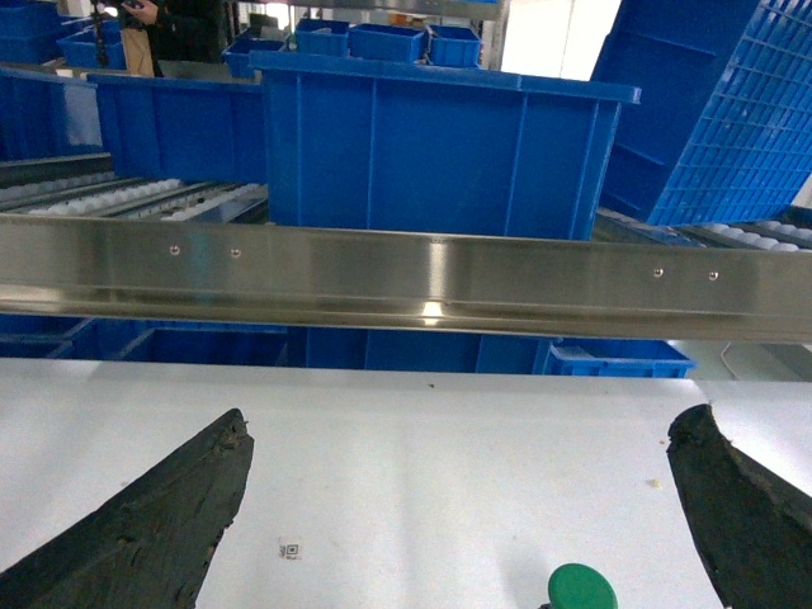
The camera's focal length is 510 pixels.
- Where is the green button left-right relative to the gripper fingers, and how far?
- Right 0.087 m
- According to the camera on the gripper, do we move up or down to point at the green button?
- Down
- Compute the distance along the gripper's forward axis from the finger tips to the green button.
- 0.101 m
